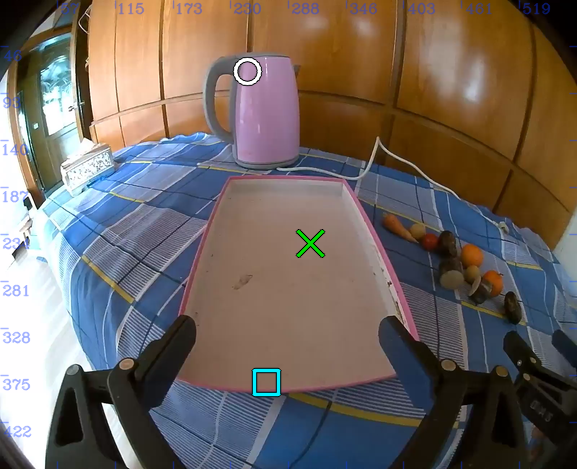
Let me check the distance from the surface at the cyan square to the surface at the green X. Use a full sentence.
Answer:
Going straight from the surface at the cyan square to the surface at the green X covers 16.5 centimetres.
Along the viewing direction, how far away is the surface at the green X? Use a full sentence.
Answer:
Looking through the camera, the surface at the green X is about 26.5 centimetres away.
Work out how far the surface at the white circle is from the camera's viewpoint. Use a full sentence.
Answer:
The surface at the white circle lies at roughly 30.1 centimetres from the camera.
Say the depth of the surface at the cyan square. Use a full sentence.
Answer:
The surface at the cyan square has a depth from the camera of 14.9 centimetres.
